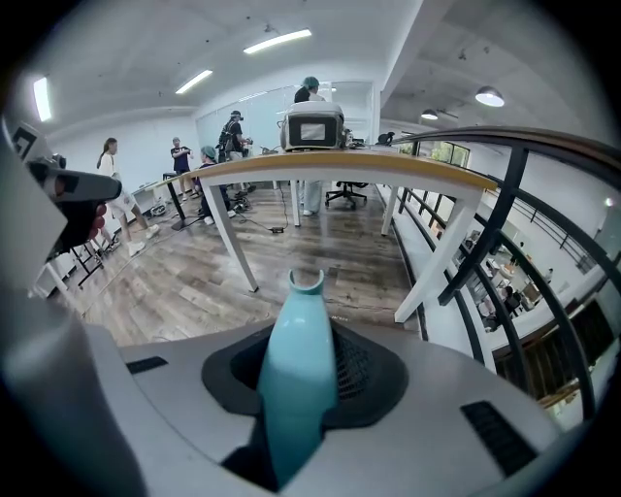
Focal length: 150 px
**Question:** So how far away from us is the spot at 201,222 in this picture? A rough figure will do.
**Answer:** about 1.9 meters

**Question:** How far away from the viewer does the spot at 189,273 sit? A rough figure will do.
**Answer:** about 1.1 meters

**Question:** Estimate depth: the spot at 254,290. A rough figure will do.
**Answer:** about 0.9 meters

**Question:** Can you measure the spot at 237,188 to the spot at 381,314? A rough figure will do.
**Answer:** about 3.9 meters

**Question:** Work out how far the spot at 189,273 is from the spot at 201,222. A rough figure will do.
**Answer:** about 1.2 meters

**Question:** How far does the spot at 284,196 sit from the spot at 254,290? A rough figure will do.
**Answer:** about 2.0 meters

